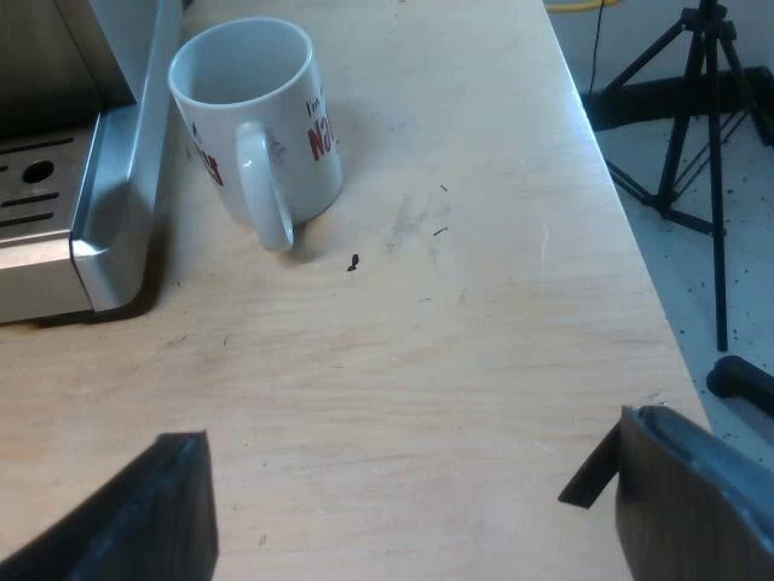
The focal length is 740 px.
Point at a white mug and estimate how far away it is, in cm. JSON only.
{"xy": [246, 81], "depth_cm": 45.0}
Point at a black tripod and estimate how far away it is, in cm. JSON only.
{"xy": [708, 23], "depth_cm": 105.1}
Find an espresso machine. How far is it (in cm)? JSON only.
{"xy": [85, 93], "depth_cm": 45.7}
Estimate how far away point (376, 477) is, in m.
0.352
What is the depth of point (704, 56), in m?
1.122
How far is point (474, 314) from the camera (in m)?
0.402
